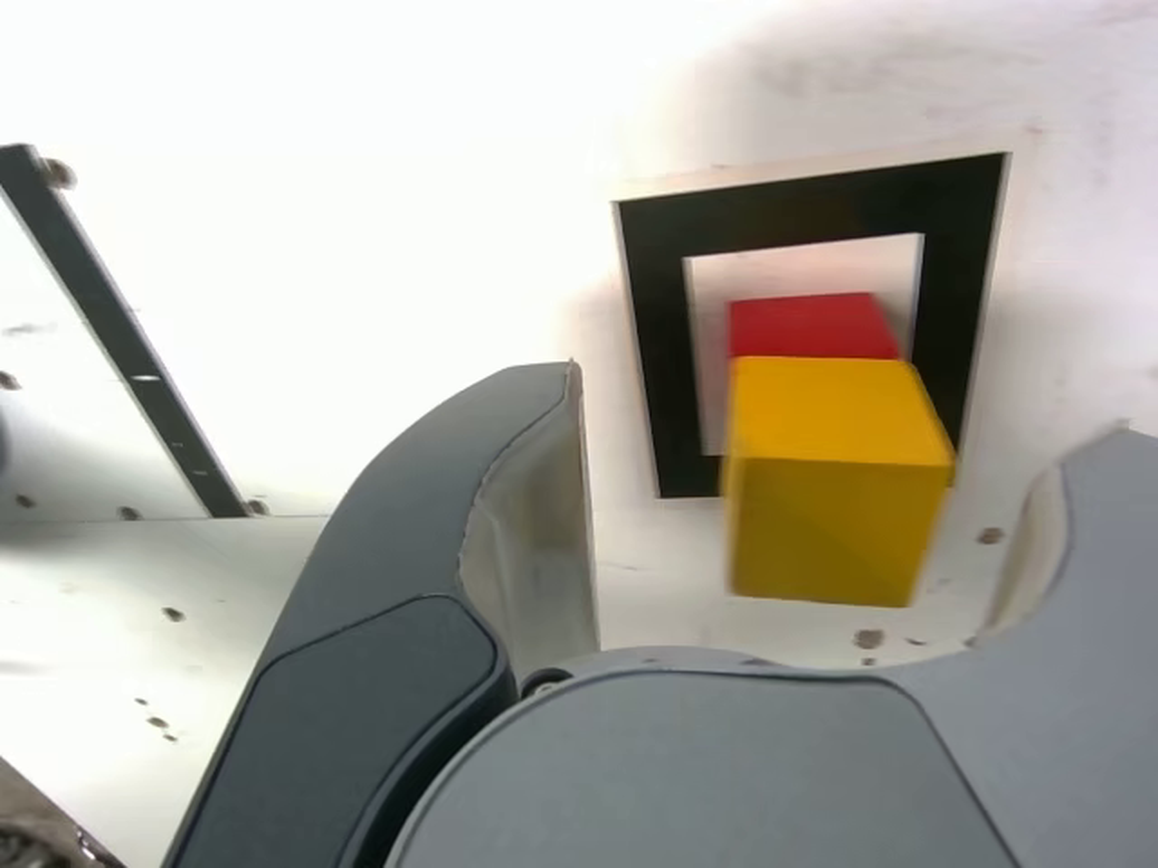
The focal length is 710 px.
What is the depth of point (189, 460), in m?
0.28
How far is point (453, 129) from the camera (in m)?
0.19
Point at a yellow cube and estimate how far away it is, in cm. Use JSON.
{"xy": [838, 465], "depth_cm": 13.5}
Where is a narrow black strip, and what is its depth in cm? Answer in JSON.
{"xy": [38, 207], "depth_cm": 22.2}
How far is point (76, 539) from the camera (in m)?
0.32
